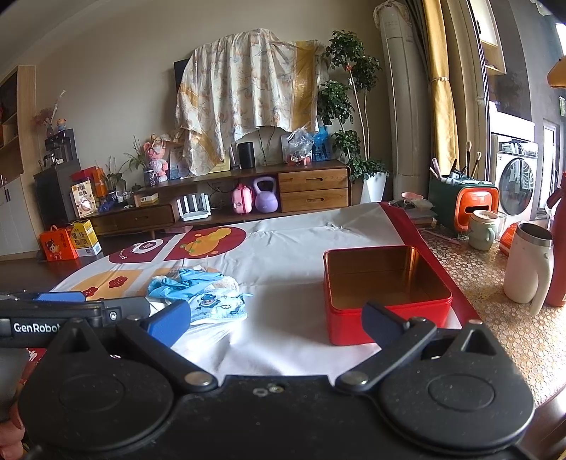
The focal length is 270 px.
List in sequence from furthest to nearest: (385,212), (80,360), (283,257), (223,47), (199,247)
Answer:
(223,47) → (199,247) → (385,212) → (283,257) → (80,360)

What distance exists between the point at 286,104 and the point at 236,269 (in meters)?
1.641

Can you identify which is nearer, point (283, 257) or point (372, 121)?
point (283, 257)

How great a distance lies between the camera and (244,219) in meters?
1.933

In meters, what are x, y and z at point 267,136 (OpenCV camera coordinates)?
(-0.083, -0.840, 2.002)

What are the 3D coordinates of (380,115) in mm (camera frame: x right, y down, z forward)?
(774, -951, 1729)

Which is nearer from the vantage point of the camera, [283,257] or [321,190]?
[283,257]

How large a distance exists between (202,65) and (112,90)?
92.3cm

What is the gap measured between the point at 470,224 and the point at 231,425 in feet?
2.222

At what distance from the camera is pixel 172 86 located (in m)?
1.777

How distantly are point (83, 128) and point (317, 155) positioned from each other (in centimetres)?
225.9

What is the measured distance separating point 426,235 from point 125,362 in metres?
0.710

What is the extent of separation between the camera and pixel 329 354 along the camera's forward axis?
32.5 centimetres

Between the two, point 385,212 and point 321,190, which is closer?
point 385,212

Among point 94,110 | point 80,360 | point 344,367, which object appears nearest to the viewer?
point 80,360

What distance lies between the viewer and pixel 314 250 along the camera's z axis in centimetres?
61.4

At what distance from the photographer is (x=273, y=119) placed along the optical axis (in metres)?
1.785

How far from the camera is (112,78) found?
1703 mm

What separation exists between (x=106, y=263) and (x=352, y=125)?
181.2 cm

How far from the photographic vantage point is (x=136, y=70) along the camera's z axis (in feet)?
5.564

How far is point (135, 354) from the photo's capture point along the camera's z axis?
0.073 metres

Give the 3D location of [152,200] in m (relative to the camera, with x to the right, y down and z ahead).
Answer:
(-0.996, -0.324, 1.916)

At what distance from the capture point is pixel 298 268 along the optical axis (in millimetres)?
548
